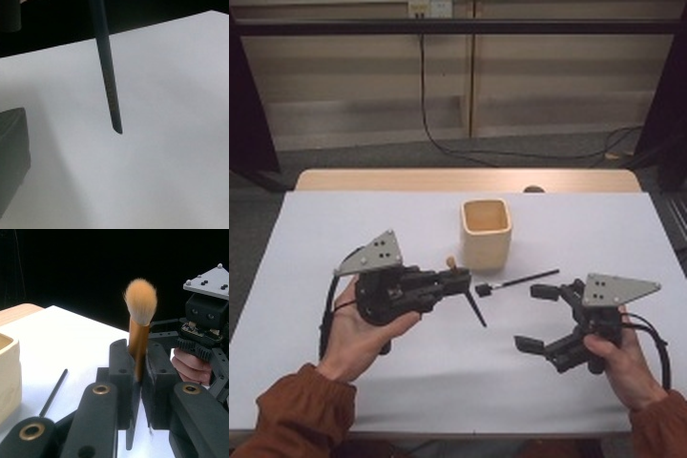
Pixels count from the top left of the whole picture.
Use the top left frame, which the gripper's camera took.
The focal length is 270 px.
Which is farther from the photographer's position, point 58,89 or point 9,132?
point 58,89

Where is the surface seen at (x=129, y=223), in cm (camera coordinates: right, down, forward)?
(1.1, 8.2, 20.5)

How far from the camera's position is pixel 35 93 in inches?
15.15

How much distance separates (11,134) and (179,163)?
0.193 meters

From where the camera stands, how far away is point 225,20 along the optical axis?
1.749ft

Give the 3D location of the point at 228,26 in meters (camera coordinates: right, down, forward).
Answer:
(0.225, -0.174, 0.506)

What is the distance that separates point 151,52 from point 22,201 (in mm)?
318

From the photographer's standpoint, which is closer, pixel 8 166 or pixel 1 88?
pixel 8 166

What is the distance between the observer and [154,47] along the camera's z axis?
46.7 centimetres

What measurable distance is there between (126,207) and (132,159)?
0.051 meters

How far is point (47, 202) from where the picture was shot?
0.759 ft

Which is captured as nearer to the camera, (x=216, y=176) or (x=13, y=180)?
(x=13, y=180)

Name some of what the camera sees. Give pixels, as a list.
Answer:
- brush (104, 71)

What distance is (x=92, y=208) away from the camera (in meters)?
0.220

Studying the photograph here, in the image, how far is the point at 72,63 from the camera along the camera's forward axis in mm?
454

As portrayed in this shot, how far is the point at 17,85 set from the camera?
0.414 m

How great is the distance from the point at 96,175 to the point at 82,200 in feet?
0.089

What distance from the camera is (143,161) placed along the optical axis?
25.4cm
